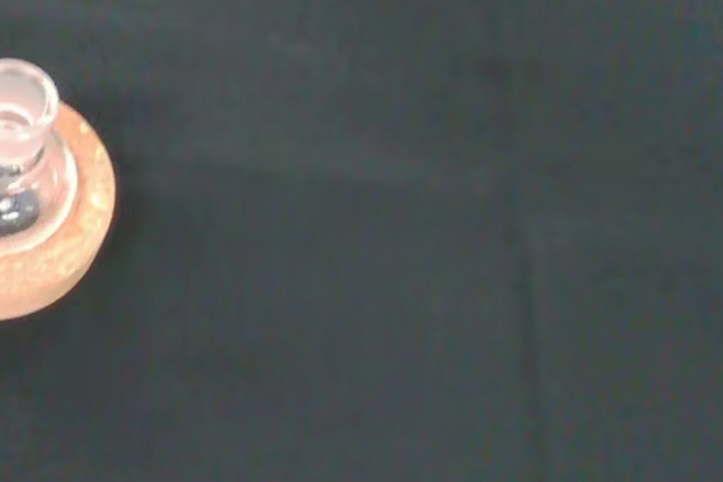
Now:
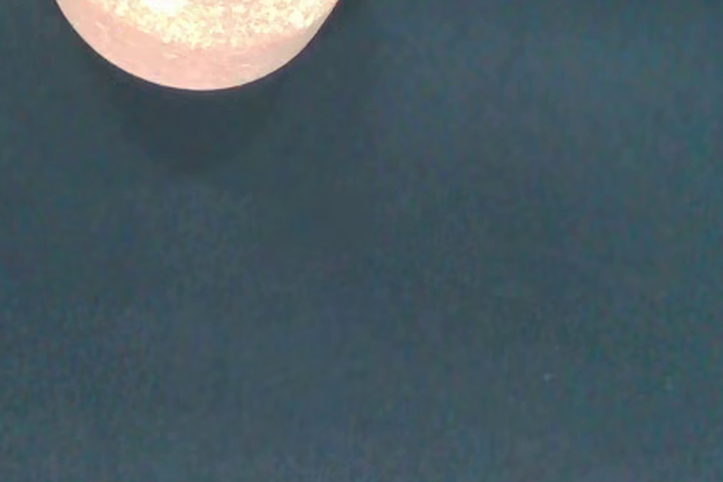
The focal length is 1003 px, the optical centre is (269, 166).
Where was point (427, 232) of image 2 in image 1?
[170, 419]
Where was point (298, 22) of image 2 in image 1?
[63, 272]
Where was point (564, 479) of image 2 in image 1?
out of view
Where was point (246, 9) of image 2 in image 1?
[23, 264]
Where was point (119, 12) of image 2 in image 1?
out of view
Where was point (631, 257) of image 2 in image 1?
[323, 428]
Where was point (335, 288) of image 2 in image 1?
[98, 467]
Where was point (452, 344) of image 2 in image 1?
out of view
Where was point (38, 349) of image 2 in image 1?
out of view
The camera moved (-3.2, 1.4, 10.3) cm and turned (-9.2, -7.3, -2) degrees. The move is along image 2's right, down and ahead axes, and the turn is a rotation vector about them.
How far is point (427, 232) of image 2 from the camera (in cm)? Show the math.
Same point in image 1: (170, 419)
Lens distortion: small
Corrected for the turn = (170, 419) rotated by (9.2, 7.3, 2) degrees = (294, 251)
Disparity in x = 294 − 427 = -133 px
Pixels from centre = 294 − 269 = 25 px
Depth = (focal length × move right − pixels from centre × move ahead) / disparity = (1003 × (-3.2) − 25 × 10.3) / (-133) = (-3209.6 − 257.5) / (-133) = -3467.1 / (-133) = 26.1 cm
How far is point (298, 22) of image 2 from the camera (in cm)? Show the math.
Same point in image 1: (63, 272)
Lens distortion: small
Corrected for the turn = (63, 272) rotated by (9.2, 7.3, 2) degrees = (193, 105)
Disparity in x = 193 − 298 = -105 px
Pixels from centre = 193 − 269 = -76 px
Depth = (focal length × move right − pixels from centre × move ahead) / disparity = (1003 × (-3.2) − (-76) × 10.3) / (-105) = (-3209.6 − (-782.8)) / (-105) = -2426.8 / (-105) = 23.1 cm
